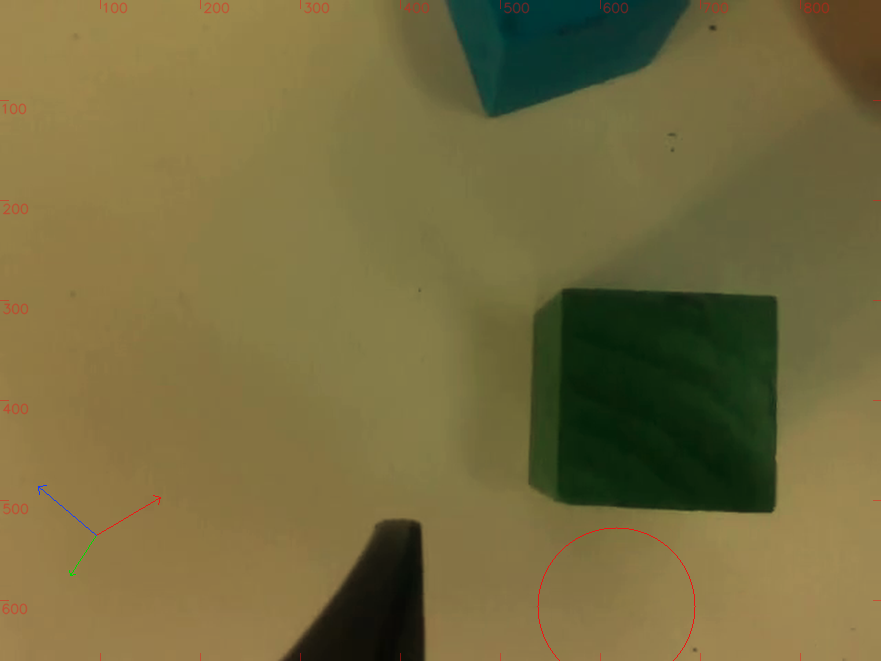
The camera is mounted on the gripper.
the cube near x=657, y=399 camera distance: 19 cm
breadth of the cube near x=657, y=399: 6 cm
